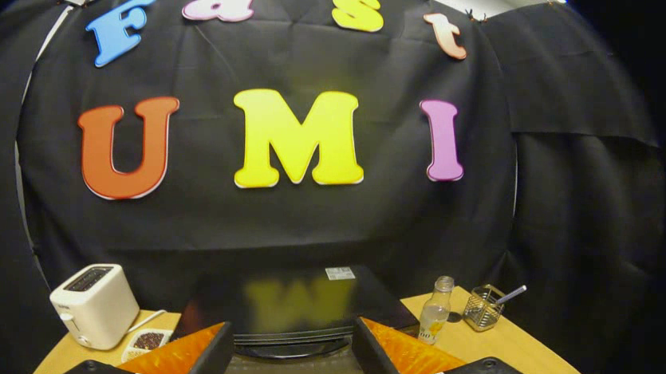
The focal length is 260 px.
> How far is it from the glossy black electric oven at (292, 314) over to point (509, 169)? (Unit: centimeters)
91.9 centimeters
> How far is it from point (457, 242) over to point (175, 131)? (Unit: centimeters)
88.9 centimeters
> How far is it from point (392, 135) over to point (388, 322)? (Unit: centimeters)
54.1 centimeters
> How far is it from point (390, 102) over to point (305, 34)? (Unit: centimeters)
33.2 centimeters
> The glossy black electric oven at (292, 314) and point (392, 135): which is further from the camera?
point (392, 135)
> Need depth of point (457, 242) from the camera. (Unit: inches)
29.3 inches
